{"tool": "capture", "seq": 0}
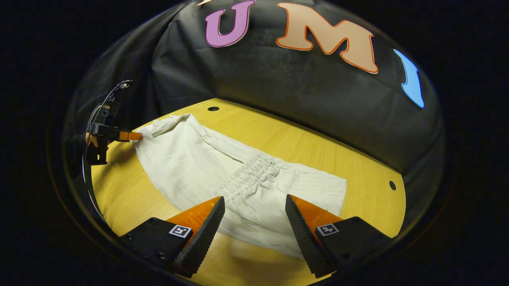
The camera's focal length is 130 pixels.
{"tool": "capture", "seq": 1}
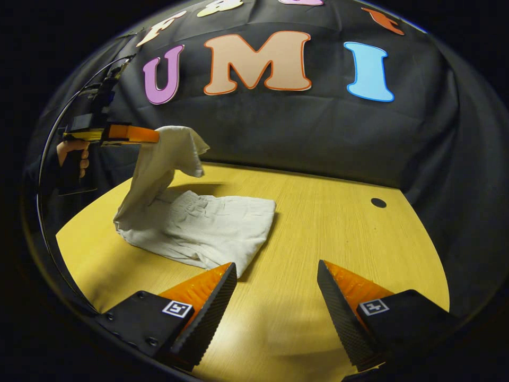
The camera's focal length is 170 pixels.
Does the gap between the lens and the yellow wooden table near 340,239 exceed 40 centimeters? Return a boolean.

False

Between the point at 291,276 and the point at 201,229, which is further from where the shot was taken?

point at 201,229

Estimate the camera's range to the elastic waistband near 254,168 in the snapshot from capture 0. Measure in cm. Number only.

22.0

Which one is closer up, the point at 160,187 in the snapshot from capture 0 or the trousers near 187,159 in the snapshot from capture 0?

point at 160,187 in the snapshot from capture 0

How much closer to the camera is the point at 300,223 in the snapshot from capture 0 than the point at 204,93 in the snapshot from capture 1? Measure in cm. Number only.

41.2

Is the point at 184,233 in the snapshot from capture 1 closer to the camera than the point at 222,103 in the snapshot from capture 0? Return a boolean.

True

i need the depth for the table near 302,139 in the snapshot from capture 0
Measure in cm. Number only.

41.3

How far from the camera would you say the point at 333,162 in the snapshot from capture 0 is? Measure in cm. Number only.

32.3

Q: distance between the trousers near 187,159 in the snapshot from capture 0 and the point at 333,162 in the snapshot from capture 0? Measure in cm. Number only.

40.3

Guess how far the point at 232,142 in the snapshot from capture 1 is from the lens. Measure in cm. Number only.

59.8

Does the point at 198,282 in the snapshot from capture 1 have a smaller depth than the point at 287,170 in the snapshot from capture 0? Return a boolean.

True

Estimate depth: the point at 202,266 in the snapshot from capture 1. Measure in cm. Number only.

26.1

